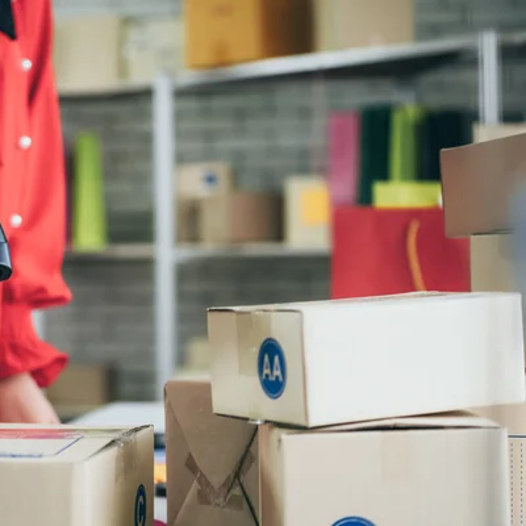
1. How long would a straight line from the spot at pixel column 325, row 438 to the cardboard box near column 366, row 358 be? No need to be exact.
The Euclidean distance from the spot at pixel column 325, row 438 to the cardboard box near column 366, row 358 measures 0.1 m.
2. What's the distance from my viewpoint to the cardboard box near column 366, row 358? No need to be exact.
The distance from the camera to the cardboard box near column 366, row 358 is 1.3 m.
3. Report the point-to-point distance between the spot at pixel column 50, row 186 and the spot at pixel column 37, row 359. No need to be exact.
The spot at pixel column 50, row 186 and the spot at pixel column 37, row 359 sit about 0.3 m from each other.
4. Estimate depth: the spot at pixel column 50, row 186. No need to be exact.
From the viewpoint of this photo, the spot at pixel column 50, row 186 is 2.1 m away.
